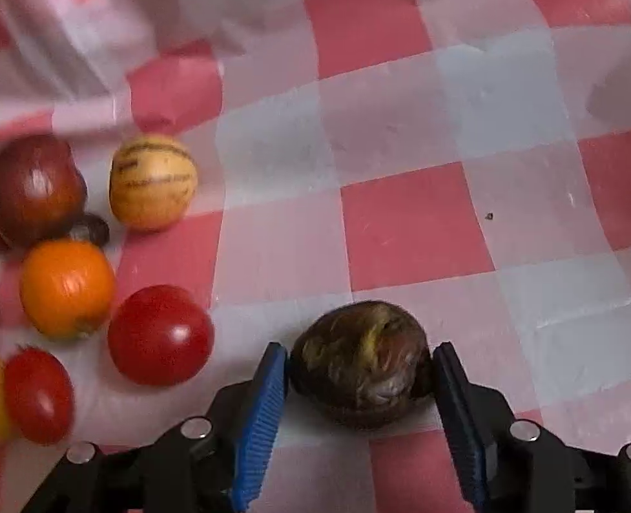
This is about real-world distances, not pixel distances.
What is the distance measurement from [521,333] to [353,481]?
77 mm

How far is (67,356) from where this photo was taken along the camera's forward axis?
15.5 centimetres

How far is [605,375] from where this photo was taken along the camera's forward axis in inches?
4.21

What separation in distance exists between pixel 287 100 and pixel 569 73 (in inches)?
5.42

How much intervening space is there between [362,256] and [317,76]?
0.307 ft

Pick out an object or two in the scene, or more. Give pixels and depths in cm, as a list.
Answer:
- orange (66,287): 13.4 cm
- striped yellow fruit (152,181): 15.9 cm
- checked cloth (485,100): 15.6 cm
- smaller red tomato (37,396): 11.7 cm
- glossy dark red fruit (32,187): 16.8 cm

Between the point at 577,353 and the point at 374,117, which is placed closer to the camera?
the point at 577,353

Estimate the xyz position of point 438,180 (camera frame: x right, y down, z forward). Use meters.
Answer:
(0.054, -0.034, 0.167)

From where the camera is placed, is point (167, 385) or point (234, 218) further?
point (234, 218)

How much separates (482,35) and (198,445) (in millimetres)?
192

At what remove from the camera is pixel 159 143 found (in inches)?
6.48

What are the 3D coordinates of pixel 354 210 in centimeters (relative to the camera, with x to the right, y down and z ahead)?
(1.7, -2.0, 17.2)

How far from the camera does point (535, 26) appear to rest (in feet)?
0.470

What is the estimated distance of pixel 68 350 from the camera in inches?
6.17

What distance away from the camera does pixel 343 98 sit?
17.5cm

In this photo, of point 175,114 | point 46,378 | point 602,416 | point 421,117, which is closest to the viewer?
point 602,416

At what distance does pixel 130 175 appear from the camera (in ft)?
0.517

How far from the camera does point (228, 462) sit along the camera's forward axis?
0.072m
